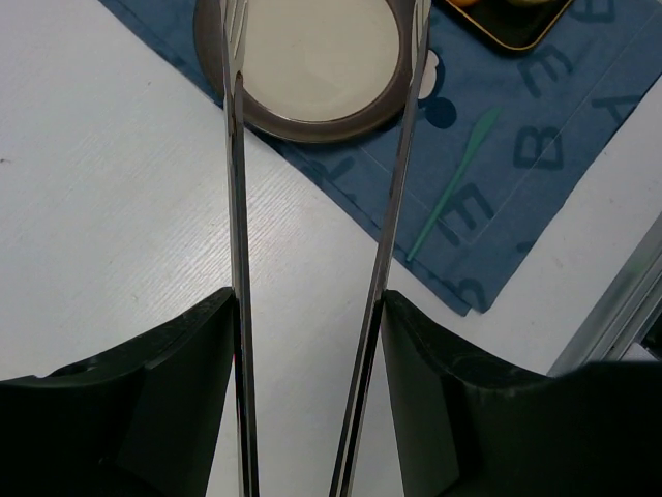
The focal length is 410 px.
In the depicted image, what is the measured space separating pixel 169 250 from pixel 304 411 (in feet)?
0.643

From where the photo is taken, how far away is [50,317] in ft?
1.194

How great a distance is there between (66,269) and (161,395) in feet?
1.155

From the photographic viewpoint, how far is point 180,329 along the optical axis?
0.334 ft

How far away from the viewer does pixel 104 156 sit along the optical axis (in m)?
0.384

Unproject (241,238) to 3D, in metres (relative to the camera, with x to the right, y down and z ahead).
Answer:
(-0.077, -0.013, 0.384)

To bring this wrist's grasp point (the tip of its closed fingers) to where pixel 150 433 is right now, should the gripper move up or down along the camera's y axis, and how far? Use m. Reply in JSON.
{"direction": "down", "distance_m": 0.018}

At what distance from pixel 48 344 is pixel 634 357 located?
1.847 ft

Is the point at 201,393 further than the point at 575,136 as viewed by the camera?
No

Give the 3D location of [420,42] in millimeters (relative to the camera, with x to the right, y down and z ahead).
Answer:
(96, -207, 399)

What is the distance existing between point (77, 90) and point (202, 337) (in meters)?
0.392

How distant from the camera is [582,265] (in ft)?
1.353

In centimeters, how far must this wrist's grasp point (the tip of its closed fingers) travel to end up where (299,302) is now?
23.8

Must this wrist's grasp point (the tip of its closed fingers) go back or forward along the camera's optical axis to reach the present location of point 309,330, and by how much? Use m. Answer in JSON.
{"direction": "forward", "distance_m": 0.233}

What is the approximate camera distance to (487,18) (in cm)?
42.1

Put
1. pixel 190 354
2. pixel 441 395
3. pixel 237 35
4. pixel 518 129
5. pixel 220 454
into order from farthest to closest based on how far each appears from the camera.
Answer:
pixel 518 129 → pixel 237 35 → pixel 220 454 → pixel 190 354 → pixel 441 395

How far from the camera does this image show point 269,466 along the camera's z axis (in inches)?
14.43

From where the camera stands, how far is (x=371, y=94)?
39.8 centimetres

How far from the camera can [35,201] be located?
0.374m

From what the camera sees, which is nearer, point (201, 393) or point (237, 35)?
point (201, 393)

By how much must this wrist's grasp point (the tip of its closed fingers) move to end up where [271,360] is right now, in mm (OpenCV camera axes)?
(-43, 84, 227)

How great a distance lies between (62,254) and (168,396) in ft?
1.162

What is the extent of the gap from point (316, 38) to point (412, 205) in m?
0.192

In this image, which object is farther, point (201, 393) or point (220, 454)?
point (220, 454)

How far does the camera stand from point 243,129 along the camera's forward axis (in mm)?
395

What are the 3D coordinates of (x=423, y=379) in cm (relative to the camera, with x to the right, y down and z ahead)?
(2.1, 2.6, 8.5)

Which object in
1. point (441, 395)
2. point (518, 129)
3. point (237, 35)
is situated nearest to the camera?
point (441, 395)
